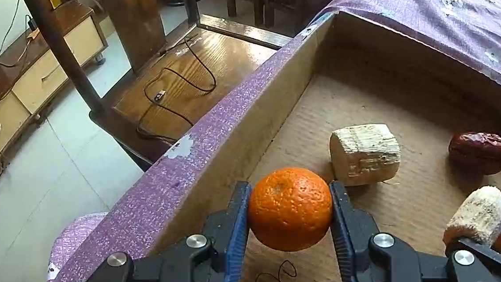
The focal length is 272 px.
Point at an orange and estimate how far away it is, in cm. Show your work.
Pixel: (290, 209)
Edges: (248, 207), (332, 211)
Span in the image = sqrt((332 - 248)^2 + (211 - 207)^2) = 84 px
Actual span ≈ 3.3 cm
Distance from the camera = focal length * actual span / span in the image = 272 * 3.3 / 84 = 10.7 cm
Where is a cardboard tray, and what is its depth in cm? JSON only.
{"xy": [220, 156], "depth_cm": 12.4}
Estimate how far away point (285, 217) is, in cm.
9.6
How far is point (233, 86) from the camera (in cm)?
56.6
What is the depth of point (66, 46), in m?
0.366
